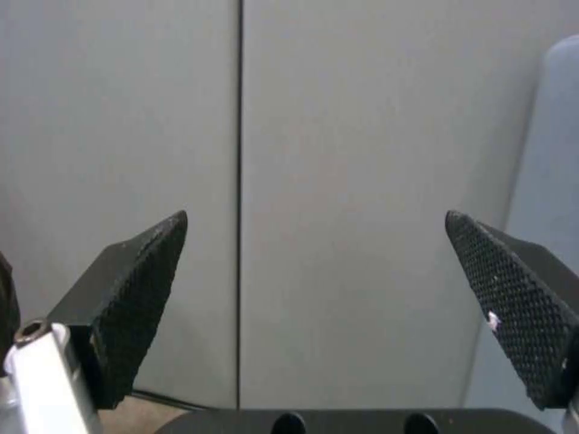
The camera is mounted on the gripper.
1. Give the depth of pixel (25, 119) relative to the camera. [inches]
18 inches
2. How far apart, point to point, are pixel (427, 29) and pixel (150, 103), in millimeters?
386 millimeters
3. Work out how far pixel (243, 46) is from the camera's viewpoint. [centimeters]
39 centimeters
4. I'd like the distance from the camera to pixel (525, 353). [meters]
0.08 meters
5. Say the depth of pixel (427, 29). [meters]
0.36 meters
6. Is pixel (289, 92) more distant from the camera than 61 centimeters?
no
